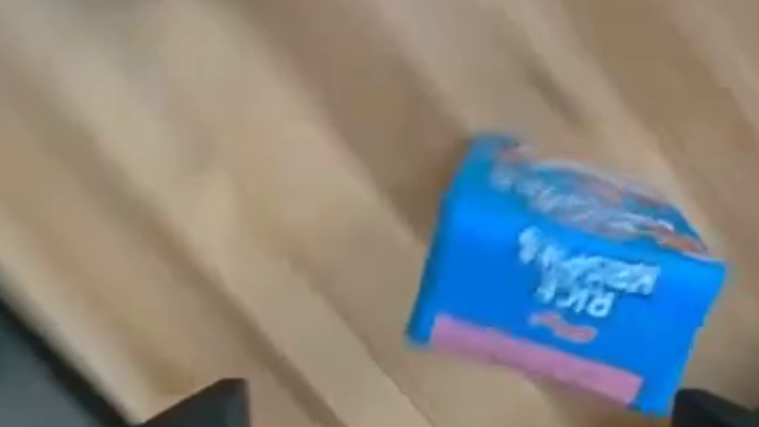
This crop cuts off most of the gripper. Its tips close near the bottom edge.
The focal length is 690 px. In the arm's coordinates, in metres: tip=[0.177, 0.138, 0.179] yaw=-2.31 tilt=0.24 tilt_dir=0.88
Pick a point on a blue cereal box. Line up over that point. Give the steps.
Blue cereal box: pixel (566, 280)
Spot straight below the gripper: (508, 277)
Error right in the image ≈ 0.013 m
Error up in the image ≈ 0.000 m
Image right, in the arm's axes = (cos(yaw), sin(yaw)) = (cos(-2.31), sin(-2.31)) = (-0.674, -0.739)
Image up, in the arm's axes = (-sin(yaw), cos(yaw)) = (0.739, -0.674)
Move = error right * image right + error up * image up = 0.013 * (-0.674, -0.739) + 0.000 * (0.739, -0.674) = (-0.009, -0.010) m
New position = tip + move = (0.177, 0.138) + (-0.009, -0.010) = (0.168, 0.128) m
Length of the move = sqrt((-0.009)^2 + (-0.010)^2) = 0.013 m
Lined up to begin with (within 0.02 m)? 0.013 < 0.02, so yes
